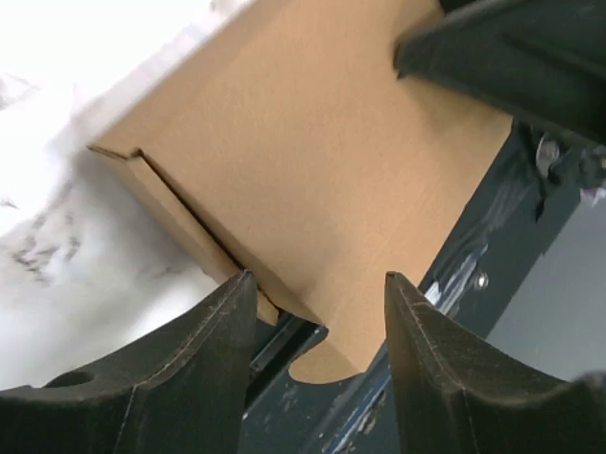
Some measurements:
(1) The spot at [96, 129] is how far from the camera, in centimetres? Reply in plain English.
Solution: The estimated depth of the spot at [96, 129] from the camera is 15.7 centimetres.
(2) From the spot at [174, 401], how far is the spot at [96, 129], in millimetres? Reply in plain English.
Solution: In the real scene, the spot at [174, 401] and the spot at [96, 129] are separated by 105 millimetres, point to point.
